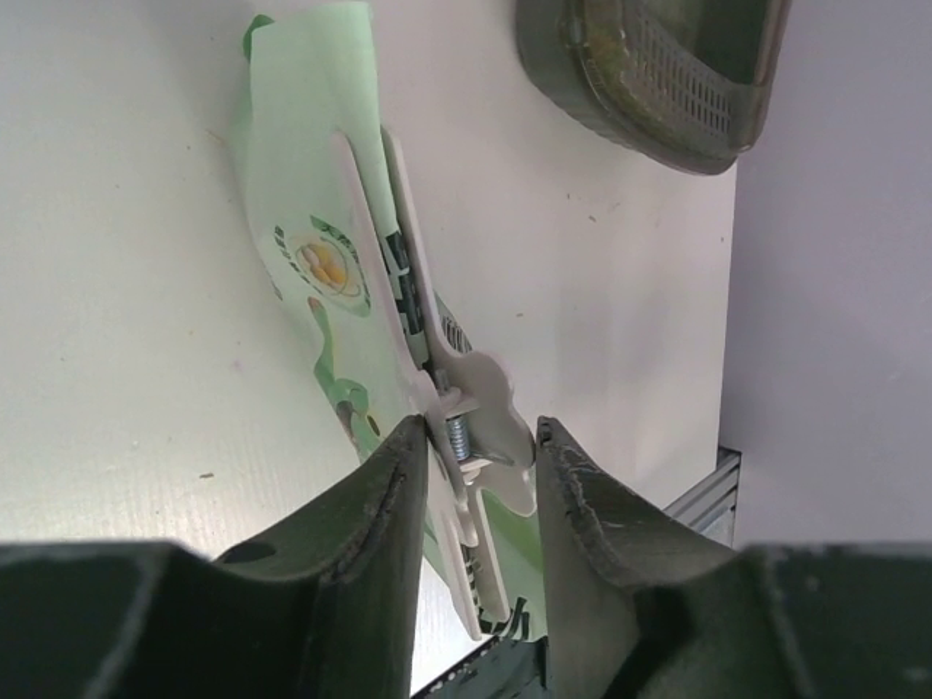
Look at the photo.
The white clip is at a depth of 15 centimeters.
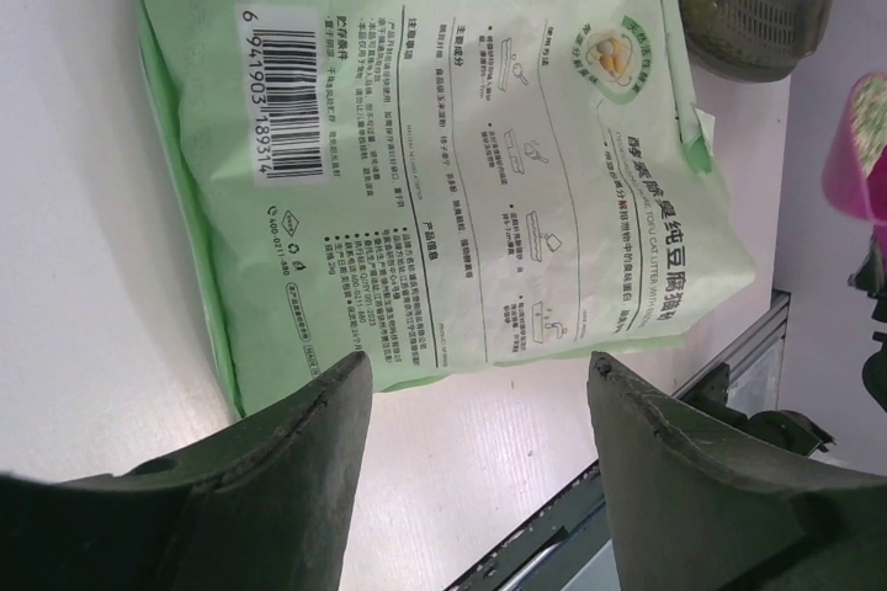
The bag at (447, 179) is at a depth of 27 centimeters.
